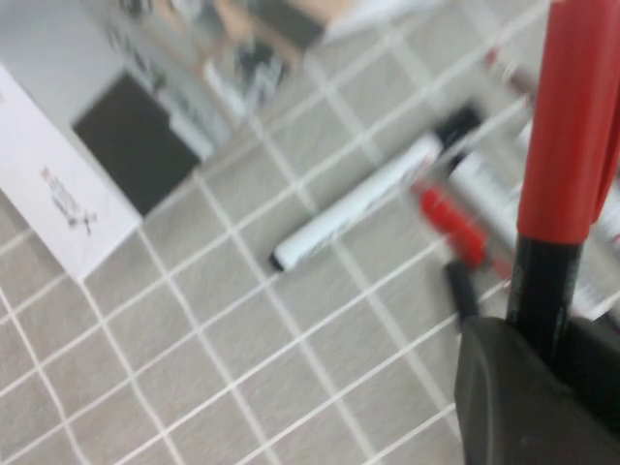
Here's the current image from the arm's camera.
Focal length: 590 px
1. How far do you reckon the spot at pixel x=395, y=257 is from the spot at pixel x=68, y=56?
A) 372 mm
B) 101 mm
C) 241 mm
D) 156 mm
C
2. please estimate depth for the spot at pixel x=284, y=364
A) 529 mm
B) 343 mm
B
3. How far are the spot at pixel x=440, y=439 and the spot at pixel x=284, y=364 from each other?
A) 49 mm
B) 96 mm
B
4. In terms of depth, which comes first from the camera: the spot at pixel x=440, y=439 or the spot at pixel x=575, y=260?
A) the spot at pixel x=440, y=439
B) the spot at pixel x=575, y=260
B
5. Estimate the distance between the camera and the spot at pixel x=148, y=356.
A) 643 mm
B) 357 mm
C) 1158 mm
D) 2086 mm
B
